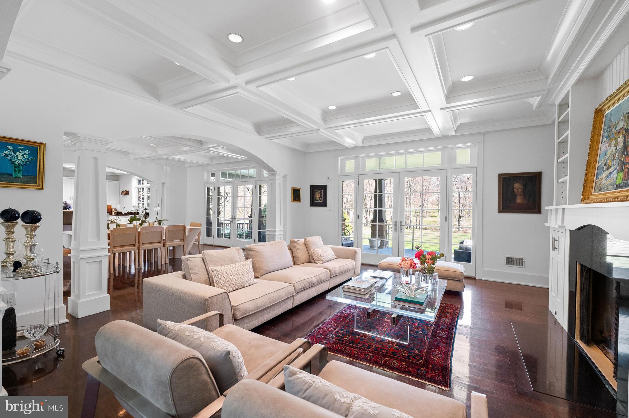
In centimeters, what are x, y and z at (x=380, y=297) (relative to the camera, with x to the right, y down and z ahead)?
(67, 90, 302)

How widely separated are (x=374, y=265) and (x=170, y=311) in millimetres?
4453

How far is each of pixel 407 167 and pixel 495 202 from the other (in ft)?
5.57

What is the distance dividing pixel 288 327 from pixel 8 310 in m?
2.40

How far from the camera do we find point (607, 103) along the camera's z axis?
2.61 m

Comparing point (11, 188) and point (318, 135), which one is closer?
point (11, 188)

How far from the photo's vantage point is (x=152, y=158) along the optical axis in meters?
7.64

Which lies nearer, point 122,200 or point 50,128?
point 50,128

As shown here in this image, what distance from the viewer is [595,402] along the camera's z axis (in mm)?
1976

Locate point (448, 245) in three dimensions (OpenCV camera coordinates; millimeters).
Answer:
(2503, 680, 5559)

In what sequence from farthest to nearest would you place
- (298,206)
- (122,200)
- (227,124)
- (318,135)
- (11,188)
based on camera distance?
(122,200)
(298,206)
(318,135)
(227,124)
(11,188)

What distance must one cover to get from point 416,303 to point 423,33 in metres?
2.31

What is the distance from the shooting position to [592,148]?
2844mm

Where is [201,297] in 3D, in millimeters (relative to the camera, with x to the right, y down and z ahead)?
(-935, 732, 2467)

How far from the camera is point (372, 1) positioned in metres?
2.01

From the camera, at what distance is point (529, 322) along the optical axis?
3320 millimetres

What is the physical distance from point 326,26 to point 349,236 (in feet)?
15.7

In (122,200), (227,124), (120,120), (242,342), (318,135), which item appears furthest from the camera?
(122,200)

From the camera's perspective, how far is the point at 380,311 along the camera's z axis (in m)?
3.51

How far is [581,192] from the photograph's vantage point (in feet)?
10.0

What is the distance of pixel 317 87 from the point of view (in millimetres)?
3764

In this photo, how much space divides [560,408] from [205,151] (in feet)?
23.1

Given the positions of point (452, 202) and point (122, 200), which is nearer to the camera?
point (452, 202)
